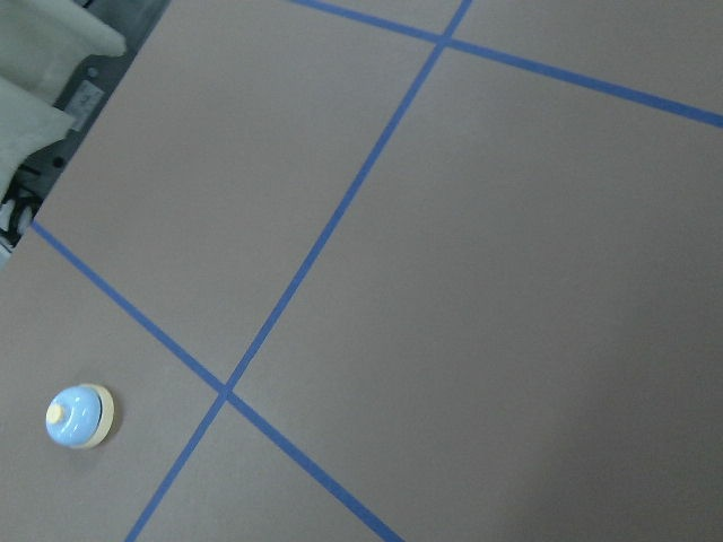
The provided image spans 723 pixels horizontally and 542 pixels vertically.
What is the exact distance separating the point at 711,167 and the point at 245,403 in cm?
42.5

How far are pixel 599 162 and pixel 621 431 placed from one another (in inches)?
8.09

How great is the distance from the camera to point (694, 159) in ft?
1.276

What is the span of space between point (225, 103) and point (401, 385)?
0.384 meters

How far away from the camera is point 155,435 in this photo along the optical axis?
0.512m

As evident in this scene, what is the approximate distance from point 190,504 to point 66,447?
0.177 meters

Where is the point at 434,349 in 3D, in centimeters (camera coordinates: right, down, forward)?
(5.9, 6.2, 42.6)

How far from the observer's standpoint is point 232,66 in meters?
0.612

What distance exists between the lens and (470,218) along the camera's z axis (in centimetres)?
44.5

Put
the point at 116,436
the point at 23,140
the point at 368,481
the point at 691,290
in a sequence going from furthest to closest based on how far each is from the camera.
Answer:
the point at 23,140
the point at 116,436
the point at 368,481
the point at 691,290

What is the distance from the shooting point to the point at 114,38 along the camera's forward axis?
1.140 m

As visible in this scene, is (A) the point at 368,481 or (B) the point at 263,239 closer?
(A) the point at 368,481

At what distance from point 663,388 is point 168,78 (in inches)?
24.49

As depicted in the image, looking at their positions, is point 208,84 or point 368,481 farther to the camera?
point 208,84

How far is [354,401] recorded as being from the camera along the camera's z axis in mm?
441

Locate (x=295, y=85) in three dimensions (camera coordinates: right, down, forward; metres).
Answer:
(-0.071, -0.203, 0.566)

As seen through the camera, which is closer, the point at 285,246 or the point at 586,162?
the point at 586,162

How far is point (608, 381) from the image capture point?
0.370 meters

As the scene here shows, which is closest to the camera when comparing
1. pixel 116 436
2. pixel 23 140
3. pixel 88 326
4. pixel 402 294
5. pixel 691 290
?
pixel 691 290

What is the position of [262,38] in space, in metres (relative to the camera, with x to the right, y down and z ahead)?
(-0.114, -0.270, 0.604)

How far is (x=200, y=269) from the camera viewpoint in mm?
547

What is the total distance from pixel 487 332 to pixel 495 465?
9.9 centimetres

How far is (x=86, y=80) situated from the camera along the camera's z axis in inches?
56.54
